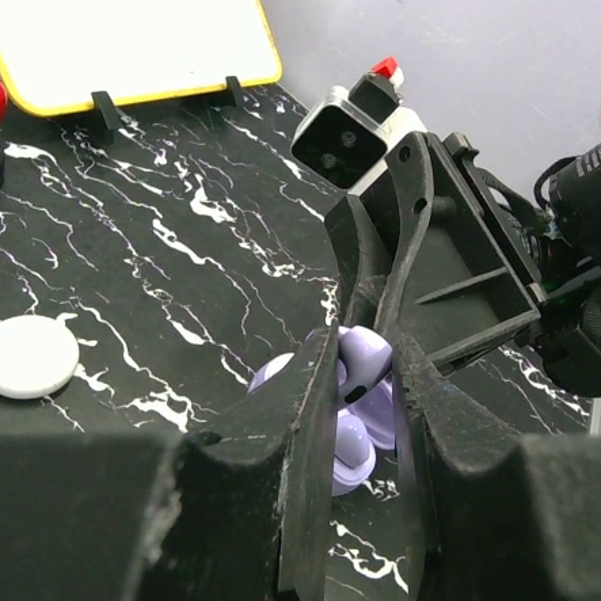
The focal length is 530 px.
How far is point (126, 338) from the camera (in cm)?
34.5
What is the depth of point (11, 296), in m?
0.32
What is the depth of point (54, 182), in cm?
39.1
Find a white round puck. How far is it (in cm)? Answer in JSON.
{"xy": [26, 357], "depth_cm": 28.9}
